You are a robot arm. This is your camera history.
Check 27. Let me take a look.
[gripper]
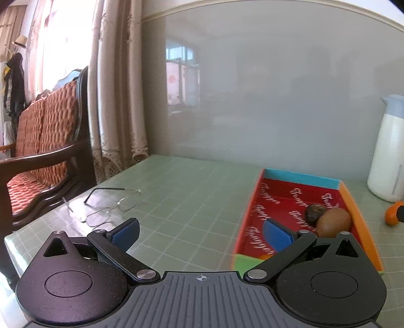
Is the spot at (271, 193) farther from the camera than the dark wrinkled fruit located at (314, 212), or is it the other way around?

spot at (271, 193)

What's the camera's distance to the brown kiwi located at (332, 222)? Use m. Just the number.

0.219

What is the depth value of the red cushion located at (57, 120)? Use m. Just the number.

0.684

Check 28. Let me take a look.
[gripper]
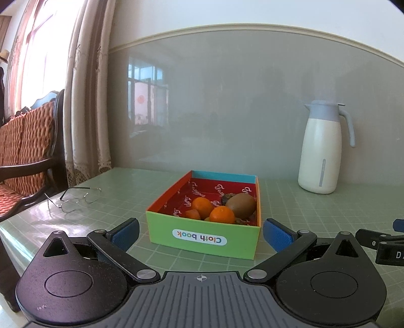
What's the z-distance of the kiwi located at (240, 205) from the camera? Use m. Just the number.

0.346

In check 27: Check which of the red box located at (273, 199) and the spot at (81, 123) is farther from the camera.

spot at (81, 123)

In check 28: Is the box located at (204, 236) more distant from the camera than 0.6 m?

No

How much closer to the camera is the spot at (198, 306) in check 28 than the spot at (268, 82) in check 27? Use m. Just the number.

0.420

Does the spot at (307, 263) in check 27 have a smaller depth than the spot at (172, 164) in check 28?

Yes

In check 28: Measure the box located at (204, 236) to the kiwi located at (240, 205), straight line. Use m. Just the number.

0.119

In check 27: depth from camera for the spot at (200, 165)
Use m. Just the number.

0.544

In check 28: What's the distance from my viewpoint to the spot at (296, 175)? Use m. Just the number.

0.603

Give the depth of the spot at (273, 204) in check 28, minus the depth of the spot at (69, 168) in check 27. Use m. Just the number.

-0.219

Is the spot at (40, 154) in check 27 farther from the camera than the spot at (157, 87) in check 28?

No

